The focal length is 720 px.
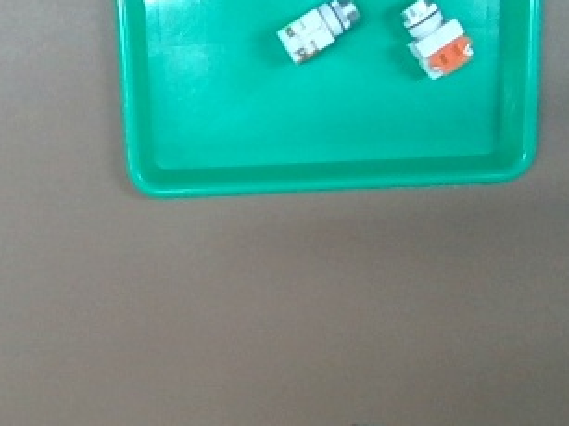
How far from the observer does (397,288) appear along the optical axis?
0.665m

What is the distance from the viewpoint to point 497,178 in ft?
2.034

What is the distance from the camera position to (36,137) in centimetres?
60.5

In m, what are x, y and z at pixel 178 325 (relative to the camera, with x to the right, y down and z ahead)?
(-0.098, 0.103, 0.656)

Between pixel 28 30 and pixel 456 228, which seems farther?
pixel 456 228

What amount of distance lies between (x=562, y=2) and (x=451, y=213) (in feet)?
0.639

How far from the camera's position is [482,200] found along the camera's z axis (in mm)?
653

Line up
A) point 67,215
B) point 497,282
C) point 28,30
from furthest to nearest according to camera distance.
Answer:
point 497,282
point 67,215
point 28,30

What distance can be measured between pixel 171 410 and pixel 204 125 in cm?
27.2

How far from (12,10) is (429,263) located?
0.425 metres

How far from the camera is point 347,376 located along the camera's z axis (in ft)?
2.236

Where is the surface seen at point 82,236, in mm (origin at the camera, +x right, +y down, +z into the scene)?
(-181, 21, 629)

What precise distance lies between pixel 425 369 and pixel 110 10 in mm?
428

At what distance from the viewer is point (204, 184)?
1.999 ft

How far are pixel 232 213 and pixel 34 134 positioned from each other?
0.188 meters

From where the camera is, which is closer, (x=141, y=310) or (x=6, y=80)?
(x=6, y=80)

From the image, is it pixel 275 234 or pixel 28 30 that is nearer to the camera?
pixel 28 30

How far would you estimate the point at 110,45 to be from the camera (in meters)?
0.593

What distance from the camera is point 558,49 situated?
627mm

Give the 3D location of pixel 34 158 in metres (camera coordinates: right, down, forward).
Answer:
(-0.220, -0.048, 0.610)

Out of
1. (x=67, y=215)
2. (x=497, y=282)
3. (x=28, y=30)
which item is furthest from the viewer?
(x=497, y=282)

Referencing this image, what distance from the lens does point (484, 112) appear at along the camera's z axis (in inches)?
24.88

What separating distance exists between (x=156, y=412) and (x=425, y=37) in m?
0.411
